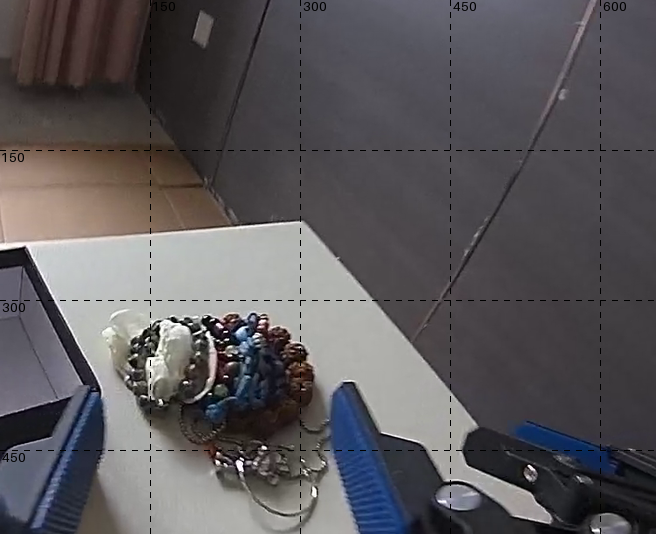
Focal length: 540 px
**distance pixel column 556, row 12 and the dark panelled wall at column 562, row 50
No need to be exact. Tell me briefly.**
Around 6 centimeters.

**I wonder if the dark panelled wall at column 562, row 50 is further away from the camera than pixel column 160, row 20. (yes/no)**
no

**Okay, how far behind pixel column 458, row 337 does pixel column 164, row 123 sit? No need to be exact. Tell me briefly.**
79 centimeters farther.

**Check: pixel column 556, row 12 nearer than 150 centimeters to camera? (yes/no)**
yes

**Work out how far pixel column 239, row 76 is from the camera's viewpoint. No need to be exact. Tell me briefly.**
127 centimeters or so.

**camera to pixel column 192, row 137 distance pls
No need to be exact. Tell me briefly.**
148 centimeters.

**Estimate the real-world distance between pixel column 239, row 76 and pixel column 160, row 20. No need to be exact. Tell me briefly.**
Best guess: 59 centimeters.

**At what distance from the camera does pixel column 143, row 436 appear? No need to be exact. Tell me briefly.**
Maybe 29 centimeters.

